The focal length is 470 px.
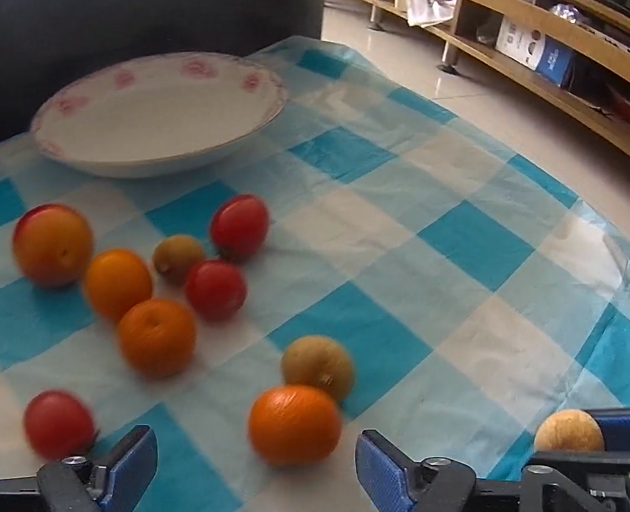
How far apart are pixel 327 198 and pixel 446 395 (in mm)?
141

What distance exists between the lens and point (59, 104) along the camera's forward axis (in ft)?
1.023

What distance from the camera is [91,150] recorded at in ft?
0.977

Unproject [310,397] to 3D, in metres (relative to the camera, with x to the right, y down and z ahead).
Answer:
(-0.001, 0.049, 0.159)

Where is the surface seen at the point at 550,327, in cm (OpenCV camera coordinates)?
(12.9, 3.4, 23.0)

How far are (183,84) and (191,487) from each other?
1.054 ft

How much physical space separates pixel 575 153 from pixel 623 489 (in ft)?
3.802

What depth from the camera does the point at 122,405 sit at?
0.175m

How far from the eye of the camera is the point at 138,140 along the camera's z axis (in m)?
0.312

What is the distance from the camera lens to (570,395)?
0.655 feet

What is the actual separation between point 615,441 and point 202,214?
0.779 feet

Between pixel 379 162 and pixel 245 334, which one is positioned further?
pixel 379 162

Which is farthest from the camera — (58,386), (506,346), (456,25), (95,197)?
(456,25)

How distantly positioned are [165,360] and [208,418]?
1.16 inches

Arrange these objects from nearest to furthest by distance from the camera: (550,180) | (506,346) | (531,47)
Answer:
(506,346) → (550,180) → (531,47)

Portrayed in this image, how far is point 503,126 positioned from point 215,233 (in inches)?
40.71

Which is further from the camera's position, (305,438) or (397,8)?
(397,8)

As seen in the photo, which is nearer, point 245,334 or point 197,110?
point 245,334

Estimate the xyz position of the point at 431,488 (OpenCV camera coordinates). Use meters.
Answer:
(0.025, 0.047, 0.086)

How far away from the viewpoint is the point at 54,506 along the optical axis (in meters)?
0.069

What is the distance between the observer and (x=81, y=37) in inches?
12.96

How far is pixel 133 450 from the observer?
4.31 inches

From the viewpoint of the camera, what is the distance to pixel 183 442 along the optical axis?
0.550 feet
